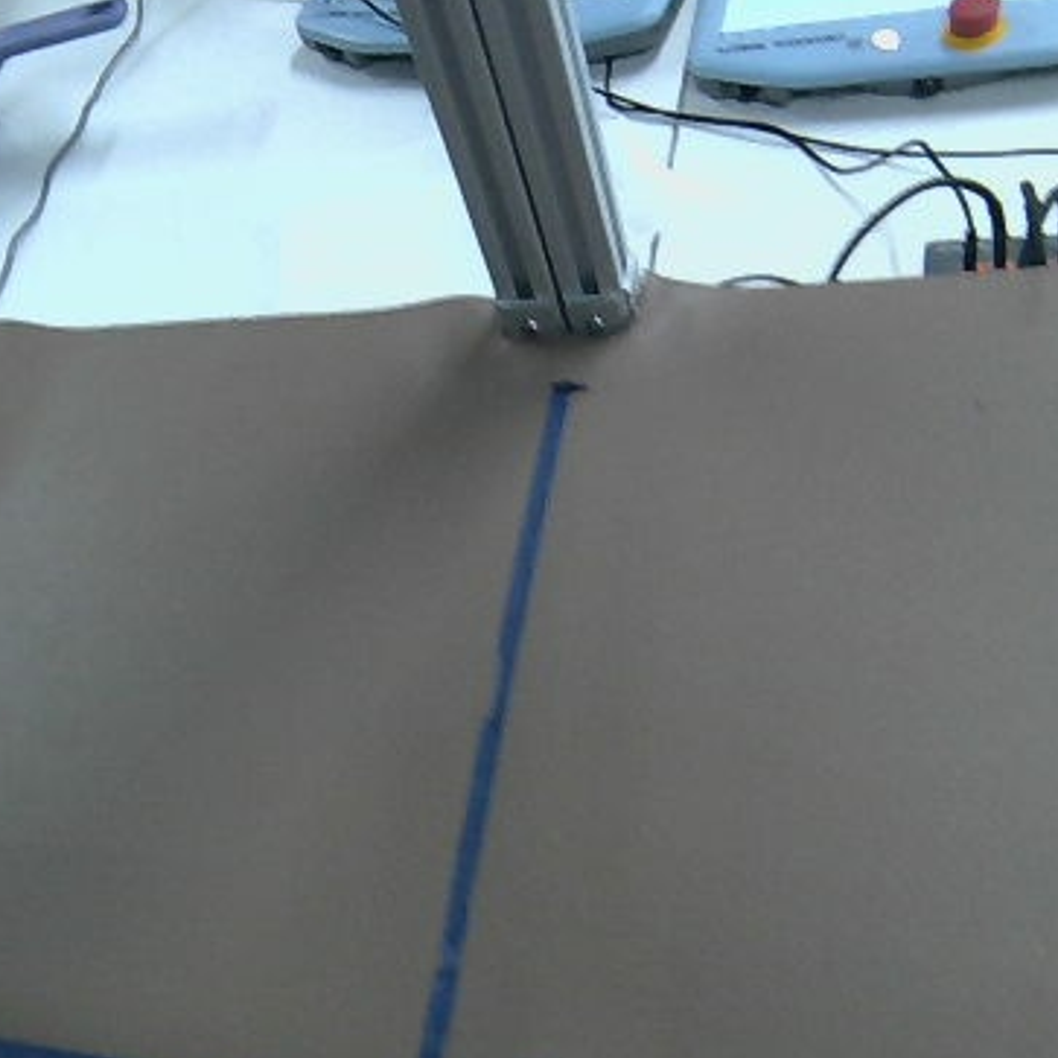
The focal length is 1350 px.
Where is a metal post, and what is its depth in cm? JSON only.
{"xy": [505, 123], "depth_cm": 56.2}
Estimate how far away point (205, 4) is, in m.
1.15
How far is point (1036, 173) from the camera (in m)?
0.76
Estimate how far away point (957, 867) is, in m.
0.47
